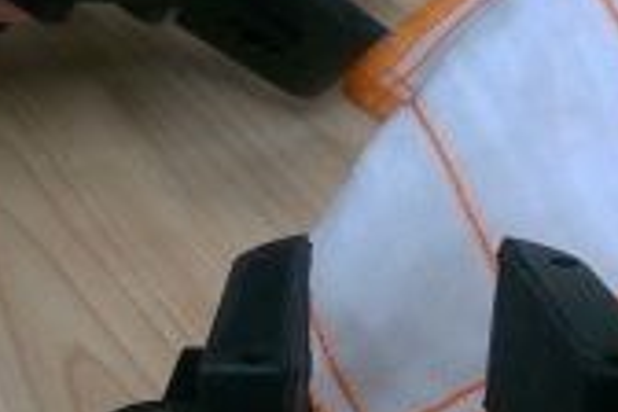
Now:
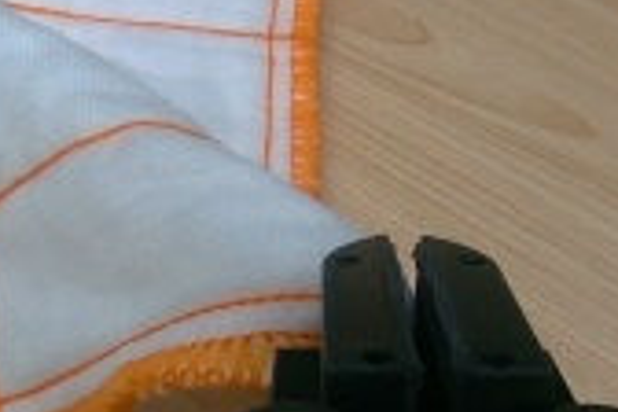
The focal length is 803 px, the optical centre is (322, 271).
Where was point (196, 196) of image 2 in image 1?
out of view
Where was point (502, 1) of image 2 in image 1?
out of view
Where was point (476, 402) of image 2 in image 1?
on the gripper
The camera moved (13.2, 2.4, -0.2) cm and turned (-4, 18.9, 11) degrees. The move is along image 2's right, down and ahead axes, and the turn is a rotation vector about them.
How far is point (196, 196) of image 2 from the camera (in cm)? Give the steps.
Same point in image 1: out of view, so can't triangulate
Depth ≈ 14.3 cm
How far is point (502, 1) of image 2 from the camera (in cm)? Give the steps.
Same point in image 1: out of view, so can't triangulate
Depth ≈ 23.1 cm
